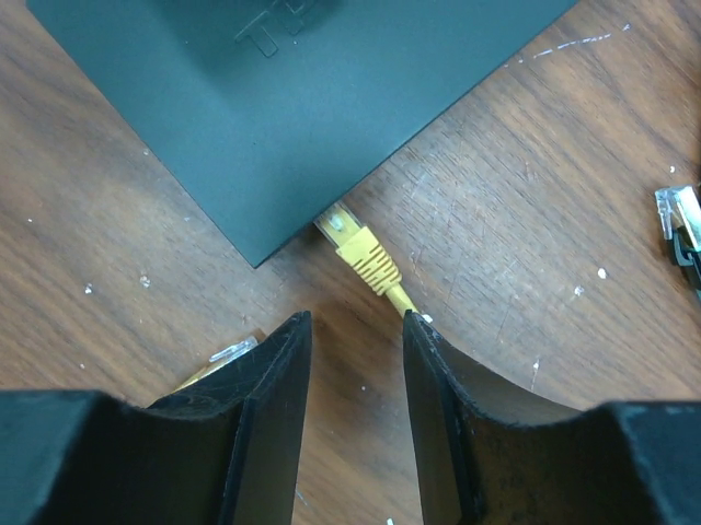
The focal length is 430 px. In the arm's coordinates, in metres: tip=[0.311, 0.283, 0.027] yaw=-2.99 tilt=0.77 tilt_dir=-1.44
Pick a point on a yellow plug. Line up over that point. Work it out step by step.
Yellow plug: pixel (358, 249)
Where the gripper would land: (355, 313)
Gap right in the picture ≈ 0.001 m
Gap up in the picture ≈ 0.025 m
Picture right, in the arm's axes = (cos(yaw), sin(yaw)) = (cos(-2.99), sin(-2.99)) = (-0.989, -0.151)
Picture up, in the arm's axes = (-sin(yaw), cos(yaw)) = (0.151, -0.989)
Move = gap right · picture right + gap up · picture up = 0.001 · (-0.989, -0.151) + 0.025 · (0.151, -0.989) = (0.003, -0.025) m
New position = tip + move = (0.311, 0.283) + (0.003, -0.025) = (0.314, 0.258) m
Distance to move = √(0.003² + (-0.025)²) = 0.025 m
Lined up before moving (within 0.02 m)? 0.025 ≥ 0.02, so no
